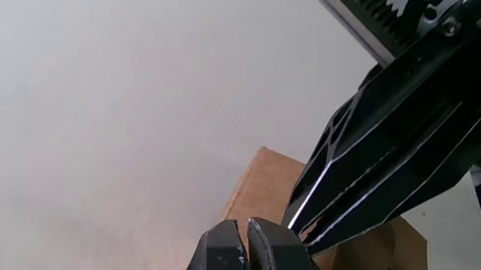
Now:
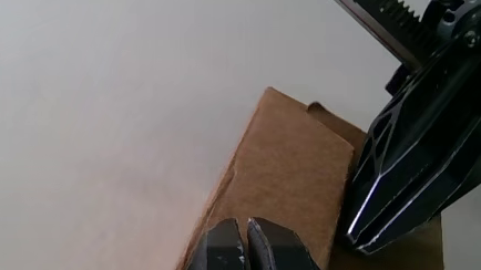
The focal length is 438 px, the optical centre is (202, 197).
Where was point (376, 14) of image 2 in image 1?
moved
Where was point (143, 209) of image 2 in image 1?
[128, 259]
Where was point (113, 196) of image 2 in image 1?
[99, 245]
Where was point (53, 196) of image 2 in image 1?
[38, 244]
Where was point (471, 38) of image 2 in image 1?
moved
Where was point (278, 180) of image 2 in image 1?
hidden
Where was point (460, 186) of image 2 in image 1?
moved
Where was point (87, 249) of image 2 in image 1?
out of view
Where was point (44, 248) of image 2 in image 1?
out of view
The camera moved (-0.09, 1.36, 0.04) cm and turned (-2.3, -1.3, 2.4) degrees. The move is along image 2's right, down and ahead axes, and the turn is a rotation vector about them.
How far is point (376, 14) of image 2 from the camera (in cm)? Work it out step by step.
Match in image 1: it moved, so can't triangulate
Estimated depth: about 14.0 cm
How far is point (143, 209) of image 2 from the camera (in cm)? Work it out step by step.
Match in image 1: (128, 259)
Lens distortion: small
Without the rotation = (128, 259) rotated by (2.3, 1.3, -2.4) degrees = (141, 244)
Parallax in y = 244 - 209 = 35 px
Pixels from centre = 244 - 197 = 47 px
Depth = (focal length * move down - pixels from centre * move ahead) / parallax = (438 * 1.36 - 47 * 0.04) / 35 = (595.68 - 1.88) / 35 = 593.8 / 35 = 17.0 cm
